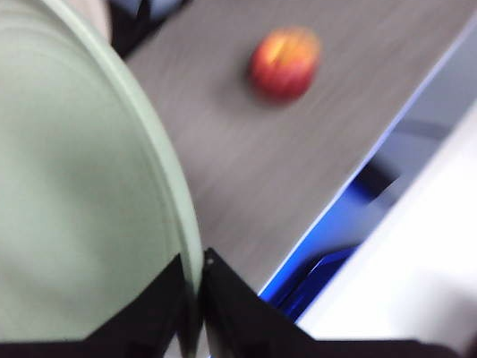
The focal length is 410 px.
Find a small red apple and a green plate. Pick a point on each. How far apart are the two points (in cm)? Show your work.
Small red apple: pixel (285, 59), depth ≈ 44.5 cm
Green plate: pixel (48, 200), depth ≈ 16.9 cm
Difference across the image ≈ 21.1 cm
Depth difference = 44.5 - 16.9 = 27.6 cm
Total distance = sqrt(difference across the image^2 + depth difference^2) = sqrt(21.1^2 + 27.6^2) = 34.7 cm
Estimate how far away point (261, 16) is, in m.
0.540
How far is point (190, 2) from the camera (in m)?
0.518
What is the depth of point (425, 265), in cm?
41.9
